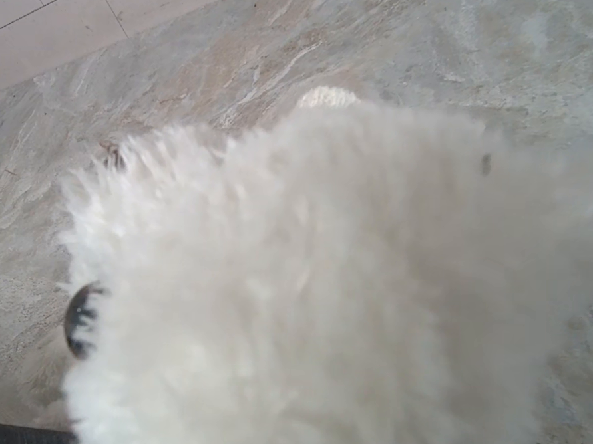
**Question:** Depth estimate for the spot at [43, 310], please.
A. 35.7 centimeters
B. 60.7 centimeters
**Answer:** A

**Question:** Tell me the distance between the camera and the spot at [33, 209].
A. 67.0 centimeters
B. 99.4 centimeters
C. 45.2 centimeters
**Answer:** C

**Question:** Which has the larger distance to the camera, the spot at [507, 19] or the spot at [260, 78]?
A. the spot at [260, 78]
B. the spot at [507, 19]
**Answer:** A

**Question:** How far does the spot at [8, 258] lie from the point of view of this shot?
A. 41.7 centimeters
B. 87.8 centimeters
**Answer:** A

